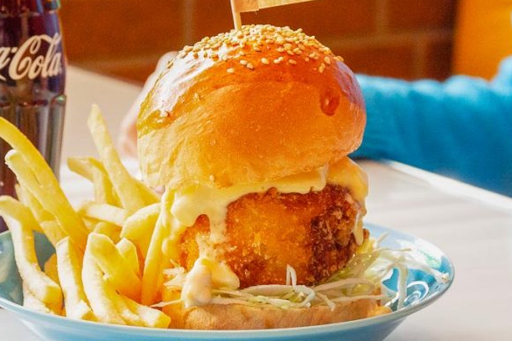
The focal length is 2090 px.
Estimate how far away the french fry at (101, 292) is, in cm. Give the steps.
Endpoints: (85, 252), (115, 324)
Physical size ≈ 3.1 cm
Size in pixels = √((115 − 85)² + (324 − 252)²) = 78 px
Distance = focal length × physical size / size in pixels = 2090 × 3.1 / 78 = 83.1 cm
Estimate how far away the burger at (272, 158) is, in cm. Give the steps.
Endpoints: (257, 25), (257, 329)
Physical size ≈ 12.1 cm
Size in pixels = 329 − 25 = 304 px
Distance = focal length × physical size / size in pixels = 2090 × 12.1 / 304 = 83.2 cm
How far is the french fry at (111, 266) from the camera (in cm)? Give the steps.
Endpoints: (87, 238), (141, 292)
Physical size ≈ 3.0 cm
Size in pixels = √((141 − 87)² + (292 − 238)²) = 76 px
Distance = focal length × physical size / size in pixels = 2090 × 3.0 / 76 = 82.5 cm
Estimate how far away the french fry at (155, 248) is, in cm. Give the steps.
Endpoints: (166, 191), (147, 305)
Physical size ≈ 4.6 cm
Size in pixels = √((166 − 147)² + (305 − 191)²) = 116 px
Distance = focal length × physical size / size in pixels = 2090 × 4.6 / 116 = 82.9 cm
